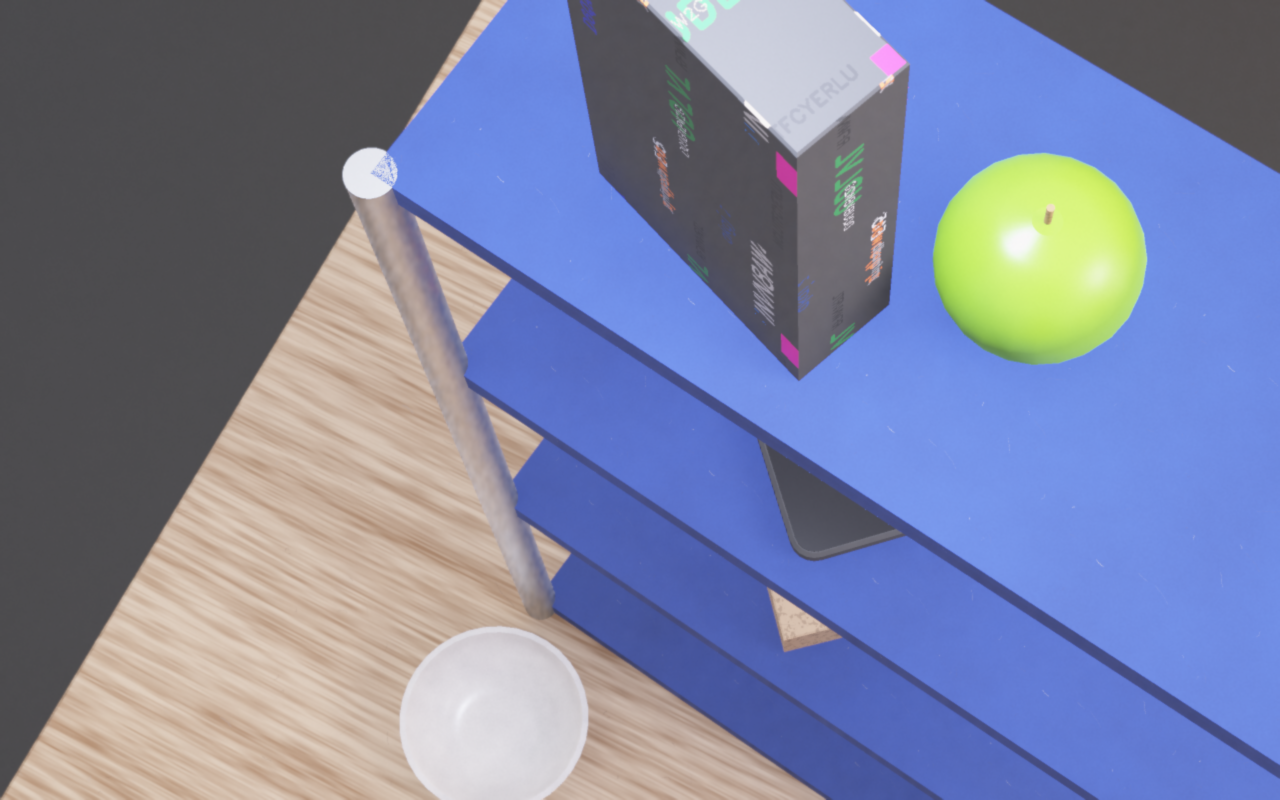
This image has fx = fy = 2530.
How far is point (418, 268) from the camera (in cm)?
90.2
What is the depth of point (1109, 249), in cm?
75.6
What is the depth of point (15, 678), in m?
2.087
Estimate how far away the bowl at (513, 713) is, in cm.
133.9
